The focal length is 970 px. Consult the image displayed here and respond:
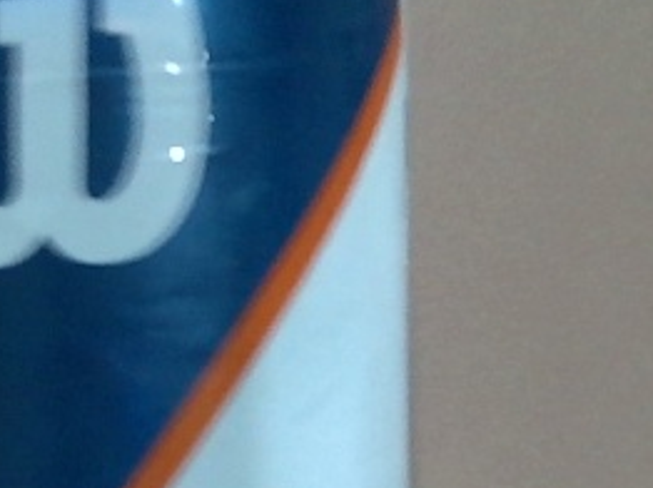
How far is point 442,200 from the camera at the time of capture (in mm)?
210

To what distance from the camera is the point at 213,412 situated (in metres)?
0.101

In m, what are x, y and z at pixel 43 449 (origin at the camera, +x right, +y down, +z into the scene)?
(-0.030, 0.022, 0.099)

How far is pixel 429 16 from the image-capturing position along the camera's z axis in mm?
214

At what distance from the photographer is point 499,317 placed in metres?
0.212

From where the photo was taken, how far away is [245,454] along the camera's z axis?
10.2 centimetres

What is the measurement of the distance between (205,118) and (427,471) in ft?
0.401

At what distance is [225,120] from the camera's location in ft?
0.338

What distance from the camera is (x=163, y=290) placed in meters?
0.100

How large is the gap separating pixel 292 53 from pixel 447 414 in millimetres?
118

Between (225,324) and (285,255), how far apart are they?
10 millimetres

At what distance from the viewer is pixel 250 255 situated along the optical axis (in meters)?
0.103

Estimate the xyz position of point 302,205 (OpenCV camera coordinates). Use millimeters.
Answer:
(-3, -4, 107)

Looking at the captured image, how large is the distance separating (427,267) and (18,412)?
12.1 cm

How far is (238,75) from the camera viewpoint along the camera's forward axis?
0.104 metres

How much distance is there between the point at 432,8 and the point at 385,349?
11.8 centimetres

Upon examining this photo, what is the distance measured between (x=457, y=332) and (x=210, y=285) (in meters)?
0.115

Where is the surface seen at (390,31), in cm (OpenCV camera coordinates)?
(0.7, -2.4, 11.8)
